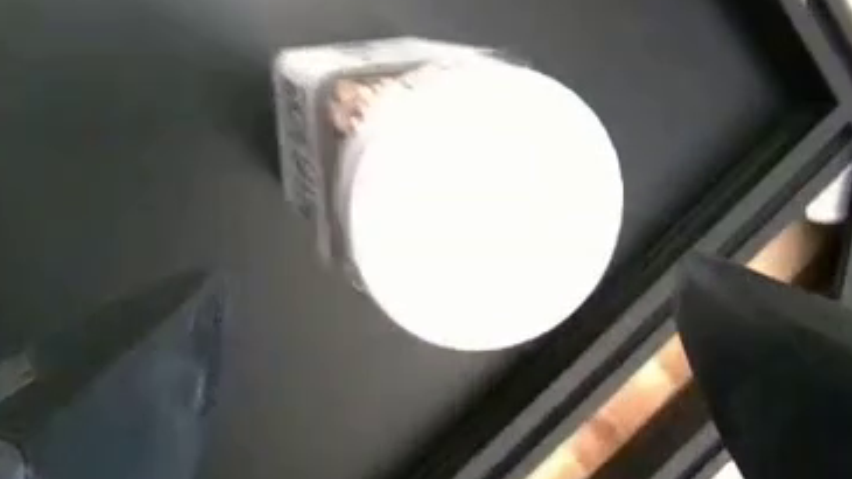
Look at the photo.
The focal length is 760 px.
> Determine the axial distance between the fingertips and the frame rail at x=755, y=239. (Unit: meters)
approximately 0.125m
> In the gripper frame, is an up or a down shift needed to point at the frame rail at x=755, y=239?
down
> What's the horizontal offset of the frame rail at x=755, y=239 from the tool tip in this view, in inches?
right 4.1in
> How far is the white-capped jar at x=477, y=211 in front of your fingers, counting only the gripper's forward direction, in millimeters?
approximately 12mm
